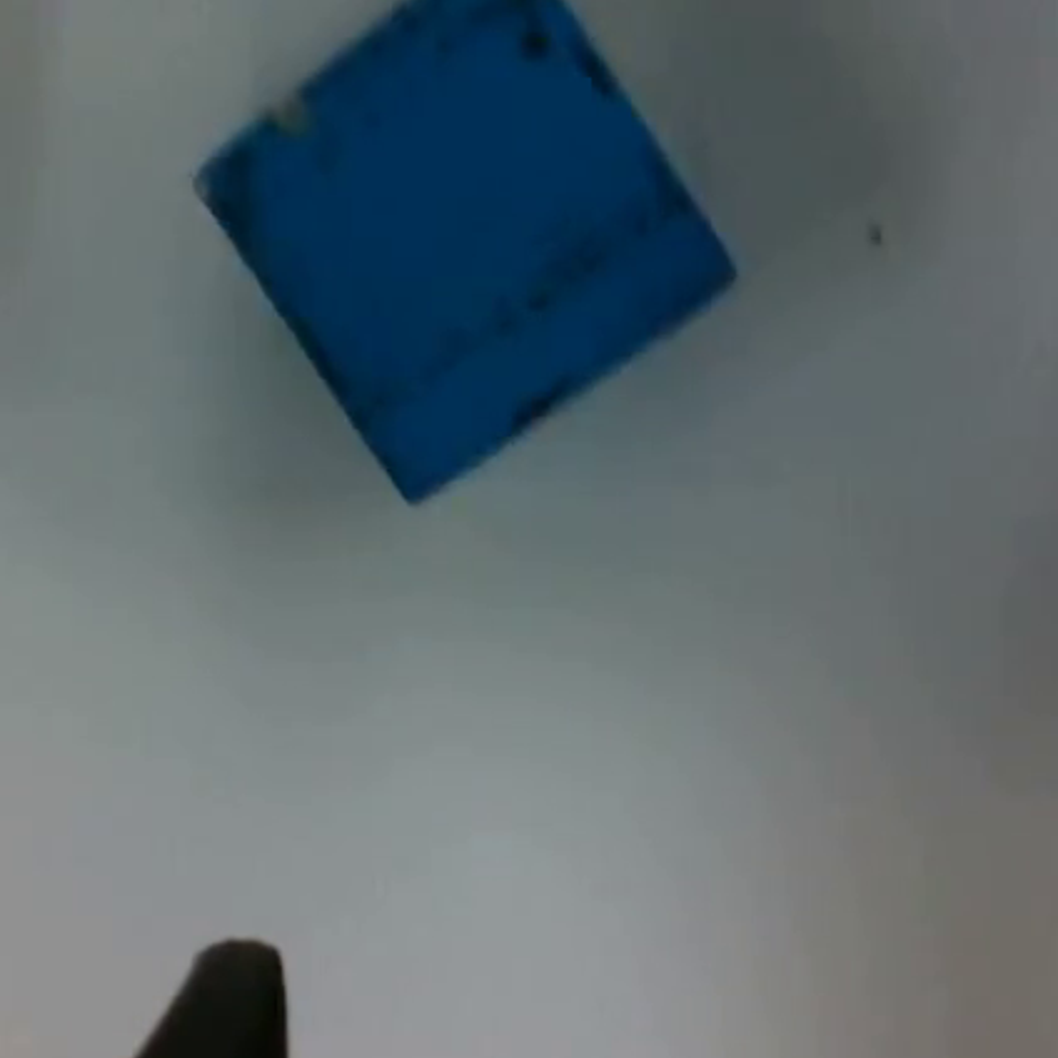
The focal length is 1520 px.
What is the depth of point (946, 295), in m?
0.23
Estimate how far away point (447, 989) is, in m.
0.25
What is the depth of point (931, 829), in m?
0.24
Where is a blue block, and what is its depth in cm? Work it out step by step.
Location: (470, 233)
Opposite edges: (348, 51), (577, 387)
Apparent size = sqrt((577 - 348)^2 + (387 - 51)^2) = 407 px
Physical size ≈ 4.9 cm
Distance = focal length * physical size / apparent size = 1520 * 4.9 / 407 = 18.3 cm
